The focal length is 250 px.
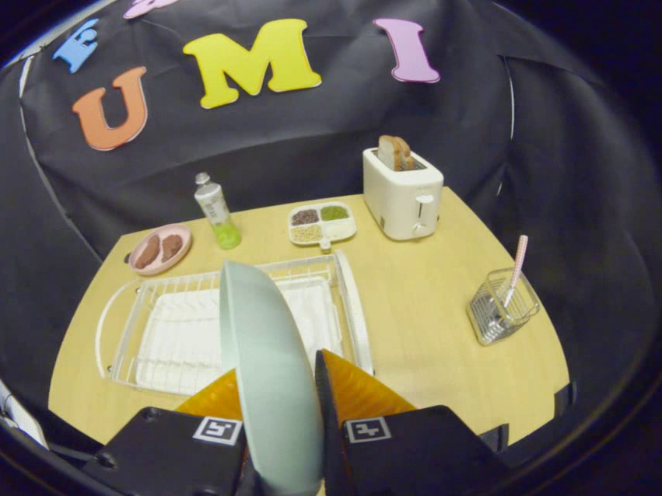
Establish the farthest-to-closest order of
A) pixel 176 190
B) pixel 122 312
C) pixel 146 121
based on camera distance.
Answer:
1. pixel 176 190
2. pixel 146 121
3. pixel 122 312

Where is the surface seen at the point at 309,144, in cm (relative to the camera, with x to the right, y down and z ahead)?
(-5.7, -35.8, 69.8)

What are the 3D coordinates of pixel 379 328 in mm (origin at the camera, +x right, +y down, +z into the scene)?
(84, 152, 394)

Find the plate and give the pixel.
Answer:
[267,373]

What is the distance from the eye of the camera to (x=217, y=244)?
604mm

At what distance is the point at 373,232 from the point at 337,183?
0.982ft

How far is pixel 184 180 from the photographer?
0.684 meters

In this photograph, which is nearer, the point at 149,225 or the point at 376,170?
the point at 376,170

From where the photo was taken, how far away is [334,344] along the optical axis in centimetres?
37.6

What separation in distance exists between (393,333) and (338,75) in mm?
745

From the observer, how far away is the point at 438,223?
61.9 centimetres

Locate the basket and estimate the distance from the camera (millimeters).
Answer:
(502, 306), 305 millimeters

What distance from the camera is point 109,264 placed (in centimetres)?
55.6

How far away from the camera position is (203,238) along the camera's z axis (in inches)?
24.70

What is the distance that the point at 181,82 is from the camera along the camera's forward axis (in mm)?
449

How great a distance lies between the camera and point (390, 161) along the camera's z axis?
0.526 metres

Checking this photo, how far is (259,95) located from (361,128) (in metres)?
0.323

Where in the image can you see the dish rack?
(136, 333)

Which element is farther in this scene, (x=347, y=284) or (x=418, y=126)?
(x=418, y=126)

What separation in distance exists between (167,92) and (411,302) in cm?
86.8
